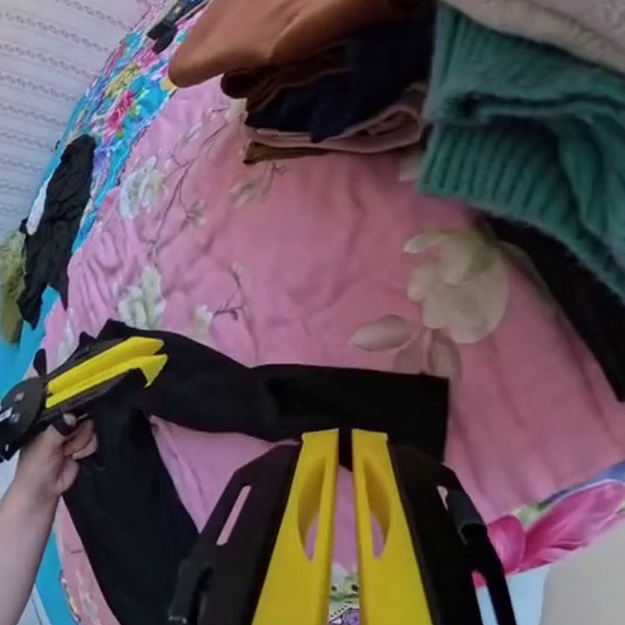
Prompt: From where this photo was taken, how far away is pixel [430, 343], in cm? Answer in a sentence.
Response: The camera is separated from pixel [430, 343] by 24.4 cm.

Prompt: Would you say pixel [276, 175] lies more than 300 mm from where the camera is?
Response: Yes

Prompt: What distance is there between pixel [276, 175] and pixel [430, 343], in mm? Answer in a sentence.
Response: A string stretched from pixel [276, 175] to pixel [430, 343] would measure 244 mm.

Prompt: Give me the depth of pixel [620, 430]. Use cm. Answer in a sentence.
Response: The camera sees pixel [620, 430] at a depth of 15.8 cm.

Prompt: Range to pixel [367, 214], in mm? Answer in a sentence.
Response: Pixel [367, 214] lies at roughly 298 mm from the camera.

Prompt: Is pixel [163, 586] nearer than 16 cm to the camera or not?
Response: No

